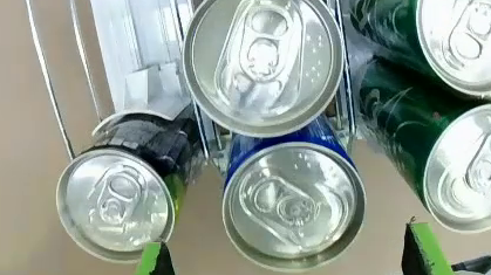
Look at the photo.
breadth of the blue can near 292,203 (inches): 2.0
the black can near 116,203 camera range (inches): 6.4
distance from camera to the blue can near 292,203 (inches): 5.8
